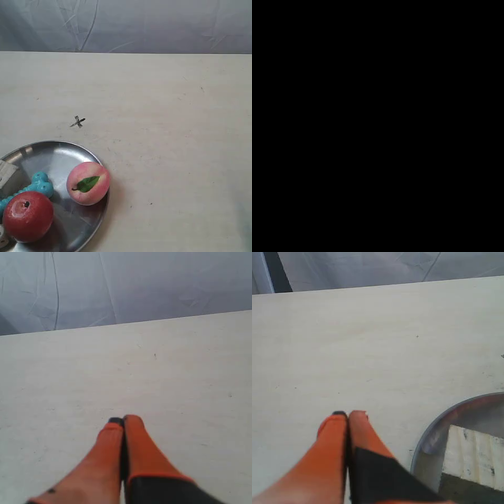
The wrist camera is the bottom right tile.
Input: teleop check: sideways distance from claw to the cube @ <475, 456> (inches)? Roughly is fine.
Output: Right by 4 in.
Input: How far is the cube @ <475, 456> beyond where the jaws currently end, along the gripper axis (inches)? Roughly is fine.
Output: About 3 in.
